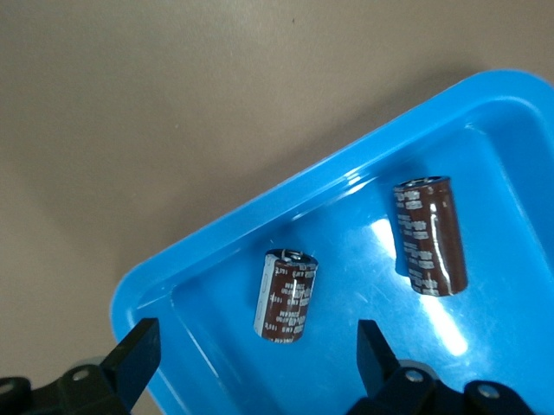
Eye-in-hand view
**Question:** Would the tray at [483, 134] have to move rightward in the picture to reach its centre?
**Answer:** no

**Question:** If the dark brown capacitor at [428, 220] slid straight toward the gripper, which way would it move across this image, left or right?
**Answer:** left

